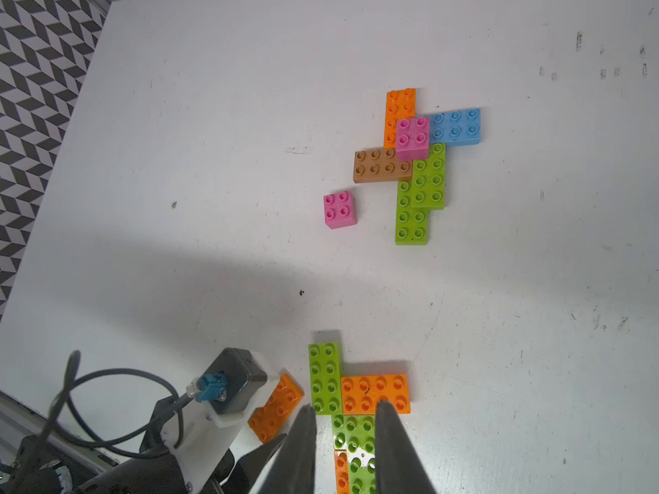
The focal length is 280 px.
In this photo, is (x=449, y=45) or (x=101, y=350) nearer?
(x=449, y=45)

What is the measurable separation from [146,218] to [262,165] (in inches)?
7.52

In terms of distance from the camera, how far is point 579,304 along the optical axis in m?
0.24

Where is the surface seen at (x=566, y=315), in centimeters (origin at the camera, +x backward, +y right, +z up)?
(-24.4, 19.8, -5.4)

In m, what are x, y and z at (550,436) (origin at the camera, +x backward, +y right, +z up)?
(-0.230, 0.176, -0.141)

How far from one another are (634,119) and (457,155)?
0.464 ft

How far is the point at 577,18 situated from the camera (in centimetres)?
29.1

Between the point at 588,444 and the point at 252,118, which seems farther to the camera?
the point at 252,118

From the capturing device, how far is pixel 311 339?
290mm

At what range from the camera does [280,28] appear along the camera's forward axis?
0.39m

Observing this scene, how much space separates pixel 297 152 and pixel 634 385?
359 mm

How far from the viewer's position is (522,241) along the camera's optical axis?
0.863 ft

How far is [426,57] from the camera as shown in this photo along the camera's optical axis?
1.057 feet

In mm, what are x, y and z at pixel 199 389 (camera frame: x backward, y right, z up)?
(-189, -92, -94)

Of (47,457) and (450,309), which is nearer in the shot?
(450,309)

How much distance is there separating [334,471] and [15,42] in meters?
0.78

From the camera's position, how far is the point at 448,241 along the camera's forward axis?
278mm

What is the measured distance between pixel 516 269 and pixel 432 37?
255 millimetres

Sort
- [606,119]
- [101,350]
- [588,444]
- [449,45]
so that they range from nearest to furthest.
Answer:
1. [588,444]
2. [606,119]
3. [449,45]
4. [101,350]

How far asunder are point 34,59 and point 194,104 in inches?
13.85

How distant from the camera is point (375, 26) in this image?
1.142ft

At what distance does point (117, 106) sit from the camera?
1.483 feet

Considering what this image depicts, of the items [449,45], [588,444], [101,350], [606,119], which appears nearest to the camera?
[588,444]
